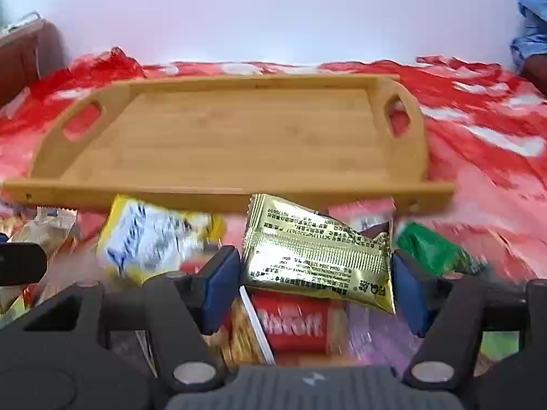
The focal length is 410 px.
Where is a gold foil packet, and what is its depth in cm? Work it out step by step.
Location: (318, 255)
Edges: (314, 297), (329, 216)
Span in pixels = √((329 - 314)² + (297 - 216)²) = 82 px
True span ≈ 3.1 cm
Depth = focal length · true span / span in pixels = 410 · 3.1 / 82 = 15.5 cm
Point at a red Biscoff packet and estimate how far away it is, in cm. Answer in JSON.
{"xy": [293, 321], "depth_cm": 21.8}
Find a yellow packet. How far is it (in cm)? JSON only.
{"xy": [151, 238], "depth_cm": 25.7}
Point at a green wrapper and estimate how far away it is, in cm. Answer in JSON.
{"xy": [427, 247], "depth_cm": 24.5}
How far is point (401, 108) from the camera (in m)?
0.437
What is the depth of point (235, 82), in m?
0.503
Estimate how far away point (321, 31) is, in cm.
72.1
